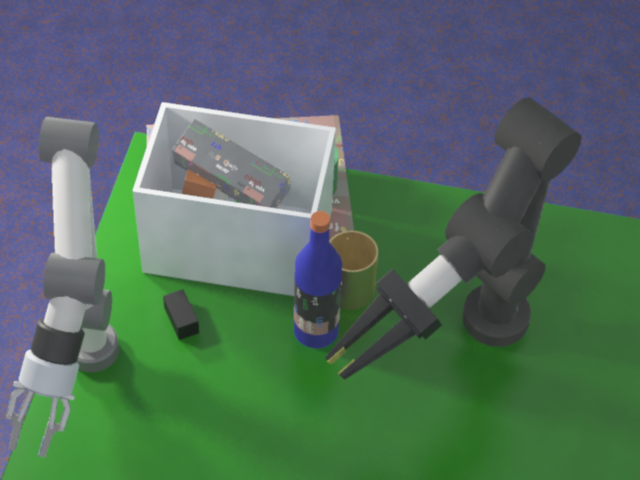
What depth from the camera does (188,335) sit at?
8.166 feet

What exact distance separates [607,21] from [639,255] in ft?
6.015

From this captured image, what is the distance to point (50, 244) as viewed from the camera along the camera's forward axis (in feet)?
12.328

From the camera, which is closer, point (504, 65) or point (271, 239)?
point (271, 239)

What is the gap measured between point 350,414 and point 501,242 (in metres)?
0.451

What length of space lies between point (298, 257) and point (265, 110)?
175.5cm

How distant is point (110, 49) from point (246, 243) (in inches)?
74.07

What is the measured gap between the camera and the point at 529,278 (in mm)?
2379

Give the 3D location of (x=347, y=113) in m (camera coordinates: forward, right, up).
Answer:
(4.061, 0.076, 0.347)

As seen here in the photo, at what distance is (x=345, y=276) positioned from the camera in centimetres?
246.4

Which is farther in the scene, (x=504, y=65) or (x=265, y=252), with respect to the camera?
(x=504, y=65)

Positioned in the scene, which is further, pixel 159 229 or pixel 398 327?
pixel 159 229

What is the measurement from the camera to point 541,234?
264.8 cm

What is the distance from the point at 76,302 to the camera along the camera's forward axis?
204.8 cm

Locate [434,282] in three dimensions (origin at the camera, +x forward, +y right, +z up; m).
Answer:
(2.153, 0.167, -0.062)

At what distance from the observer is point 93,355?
95.45 inches

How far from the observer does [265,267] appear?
2.498 metres

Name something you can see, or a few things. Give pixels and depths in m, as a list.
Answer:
- mug (356,258): 2.559 m
- bottle (317,287): 2.349 m
